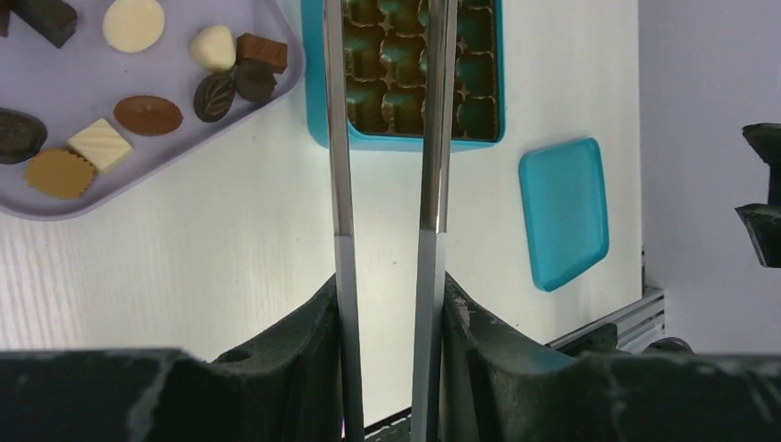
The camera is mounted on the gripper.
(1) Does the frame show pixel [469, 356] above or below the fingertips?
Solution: Below
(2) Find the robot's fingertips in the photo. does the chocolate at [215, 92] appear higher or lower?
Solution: Higher
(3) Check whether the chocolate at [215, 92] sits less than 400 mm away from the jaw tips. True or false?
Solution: True
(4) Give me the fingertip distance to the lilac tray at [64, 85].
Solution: 237 mm
